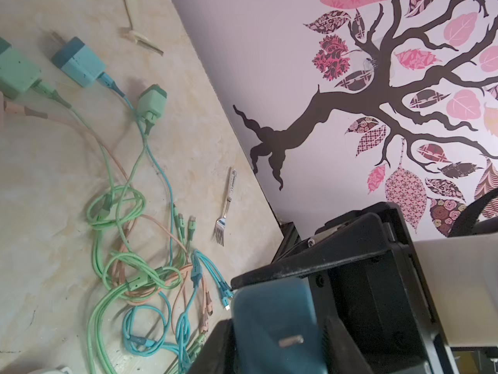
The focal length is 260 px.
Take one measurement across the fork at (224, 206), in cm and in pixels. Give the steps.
Physical size ≈ 16.5 cm
Edge pixels: (217, 242), (232, 167)
Apparent size = √((232 - 217)² + (242 - 167)²) = 76 px
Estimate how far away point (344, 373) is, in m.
0.067
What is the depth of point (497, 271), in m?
0.093
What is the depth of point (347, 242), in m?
0.129
